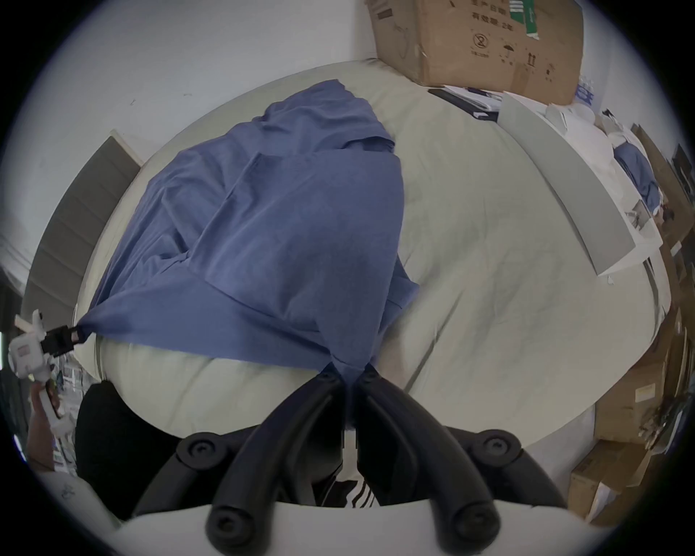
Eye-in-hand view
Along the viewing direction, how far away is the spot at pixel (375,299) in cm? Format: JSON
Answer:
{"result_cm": 12.6}
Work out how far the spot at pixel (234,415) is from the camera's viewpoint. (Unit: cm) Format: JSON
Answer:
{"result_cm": 12.1}
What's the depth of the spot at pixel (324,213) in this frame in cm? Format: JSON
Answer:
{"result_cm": 15.7}
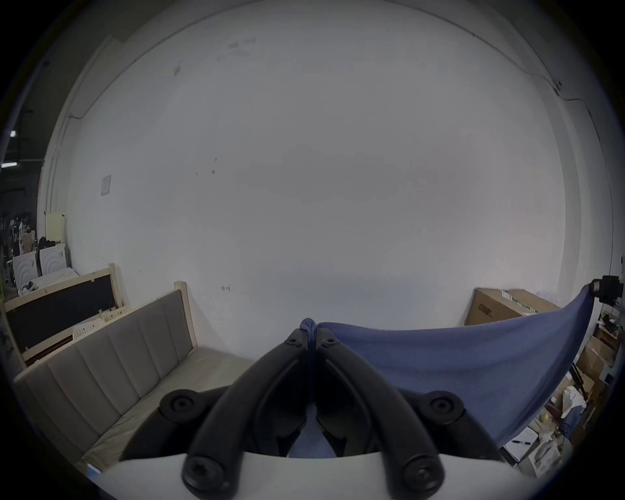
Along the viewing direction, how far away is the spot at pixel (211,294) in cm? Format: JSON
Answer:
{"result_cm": 82.0}
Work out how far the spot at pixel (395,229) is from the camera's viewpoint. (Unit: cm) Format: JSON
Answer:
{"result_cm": 70.2}
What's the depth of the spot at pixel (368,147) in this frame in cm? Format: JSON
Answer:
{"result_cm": 66.0}
